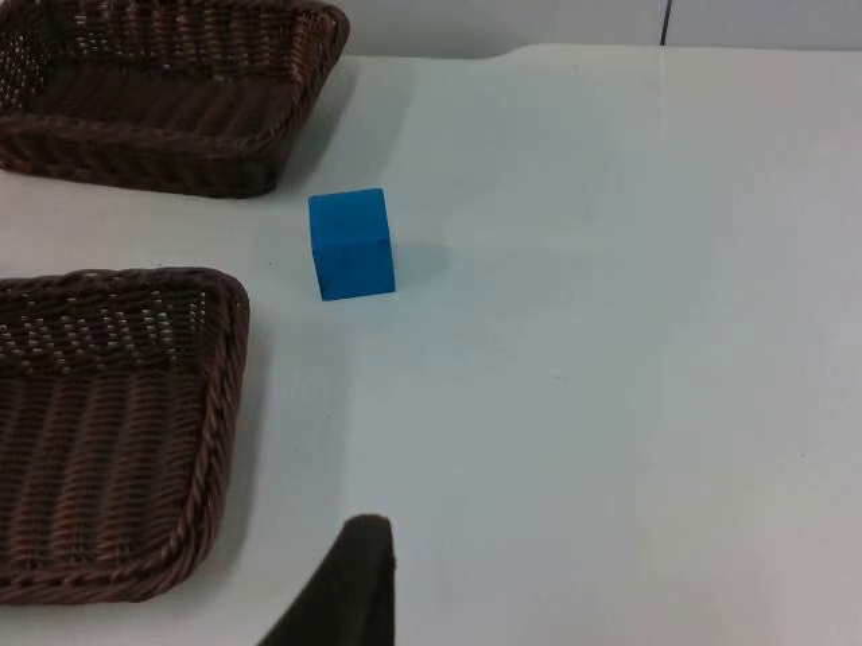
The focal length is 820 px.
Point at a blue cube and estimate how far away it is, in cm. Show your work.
Position in the image: (353, 244)
Endpoints: (344, 193), (357, 296)
Size in the image = sqrt((357 - 344)**2 + (296 - 193)**2) = 104 px
Real size ~ 6.6 cm
Depth = focal length * real size / size in the image = 820 * 6.6 / 104 = 52.0 cm
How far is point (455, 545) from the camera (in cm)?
41.9
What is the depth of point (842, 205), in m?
0.572
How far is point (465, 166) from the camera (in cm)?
62.1
